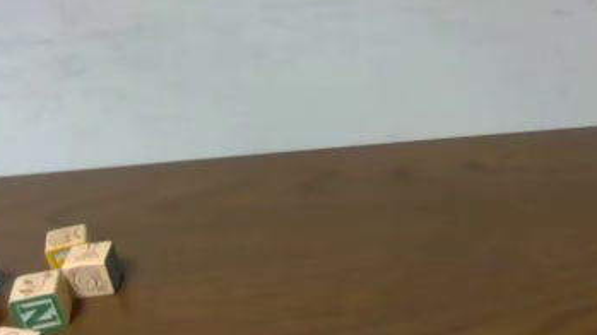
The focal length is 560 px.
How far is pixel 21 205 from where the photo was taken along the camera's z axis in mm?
569

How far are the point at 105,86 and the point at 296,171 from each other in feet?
0.698

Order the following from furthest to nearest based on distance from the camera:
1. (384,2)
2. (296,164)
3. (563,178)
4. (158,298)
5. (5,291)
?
(296,164), (384,2), (563,178), (5,291), (158,298)

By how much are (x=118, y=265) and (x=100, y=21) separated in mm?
258

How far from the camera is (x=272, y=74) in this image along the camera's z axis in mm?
587

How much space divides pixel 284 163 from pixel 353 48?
13.8 centimetres

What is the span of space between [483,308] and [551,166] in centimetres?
23.7

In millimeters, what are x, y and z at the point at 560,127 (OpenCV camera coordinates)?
(297, -46, 609)

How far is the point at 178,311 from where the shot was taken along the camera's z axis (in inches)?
15.43

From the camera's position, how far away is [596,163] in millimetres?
530

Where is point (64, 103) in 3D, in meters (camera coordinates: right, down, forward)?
(-0.238, -0.064, 0.604)

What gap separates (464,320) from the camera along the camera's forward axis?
1.143 feet

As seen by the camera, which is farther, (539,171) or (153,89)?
(153,89)

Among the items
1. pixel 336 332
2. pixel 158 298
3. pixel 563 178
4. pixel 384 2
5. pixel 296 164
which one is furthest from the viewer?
pixel 296 164

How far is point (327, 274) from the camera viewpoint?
412 mm

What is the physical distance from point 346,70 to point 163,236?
9.84 inches

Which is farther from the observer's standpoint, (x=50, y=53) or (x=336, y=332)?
(x=50, y=53)

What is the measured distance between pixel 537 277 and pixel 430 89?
26.9cm

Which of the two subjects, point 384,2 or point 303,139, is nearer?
point 384,2

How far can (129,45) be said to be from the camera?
1.894ft

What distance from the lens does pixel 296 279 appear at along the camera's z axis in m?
0.410

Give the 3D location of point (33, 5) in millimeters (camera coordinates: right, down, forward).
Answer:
(-248, -151, 564)

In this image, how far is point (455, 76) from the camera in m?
0.585
